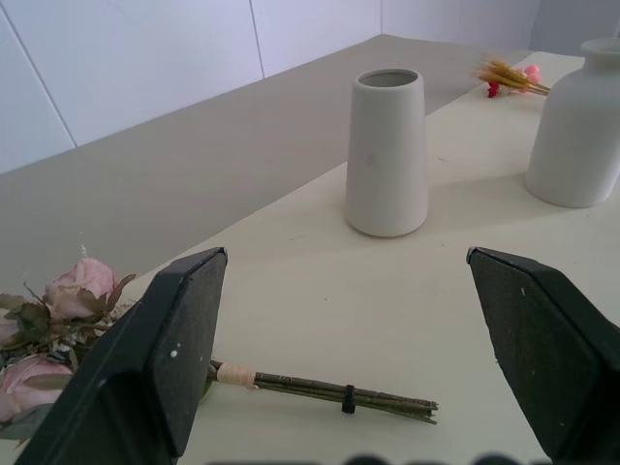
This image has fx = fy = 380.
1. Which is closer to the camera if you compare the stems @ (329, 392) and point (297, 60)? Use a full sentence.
Looking at the stems @ (329, 392) and point (297, 60), what sits nearer the lens is the stems @ (329, 392).
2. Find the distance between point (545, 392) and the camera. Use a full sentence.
Point (545, 392) appears at a camera distance of 7.2 cm.
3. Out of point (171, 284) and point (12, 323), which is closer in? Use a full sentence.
Of the two, point (171, 284) and point (12, 323), the one nearest the camera is point (171, 284).
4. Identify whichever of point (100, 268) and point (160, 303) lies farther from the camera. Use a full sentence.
Measured from the camera, the farther of point (100, 268) and point (160, 303) is point (100, 268).
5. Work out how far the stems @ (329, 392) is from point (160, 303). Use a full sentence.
Measured in 3D, the distance from the stems @ (329, 392) to point (160, 303) is 18.7 cm.
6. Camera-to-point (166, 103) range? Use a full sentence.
The camera sees point (166, 103) at a depth of 69.1 cm.
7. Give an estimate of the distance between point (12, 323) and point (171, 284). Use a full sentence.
Point (12, 323) and point (171, 284) sit about 21.2 cm from each other.
